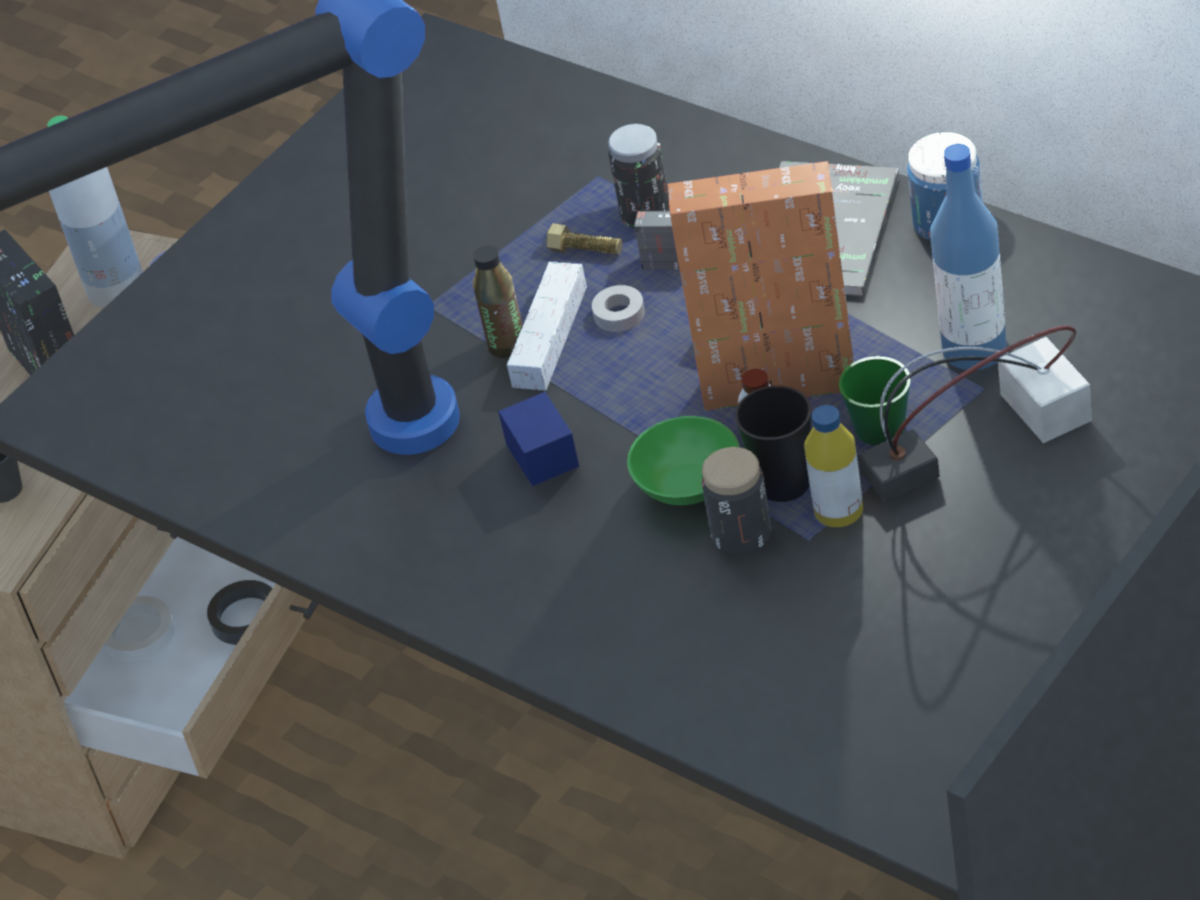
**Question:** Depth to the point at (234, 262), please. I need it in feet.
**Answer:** 13

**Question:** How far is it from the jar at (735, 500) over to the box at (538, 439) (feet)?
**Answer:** 1

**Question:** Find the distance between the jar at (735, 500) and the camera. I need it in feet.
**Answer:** 11

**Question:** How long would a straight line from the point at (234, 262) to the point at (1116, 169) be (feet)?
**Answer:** 4

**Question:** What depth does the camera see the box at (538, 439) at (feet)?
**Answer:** 12

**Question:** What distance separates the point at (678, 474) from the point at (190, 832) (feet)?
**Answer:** 4

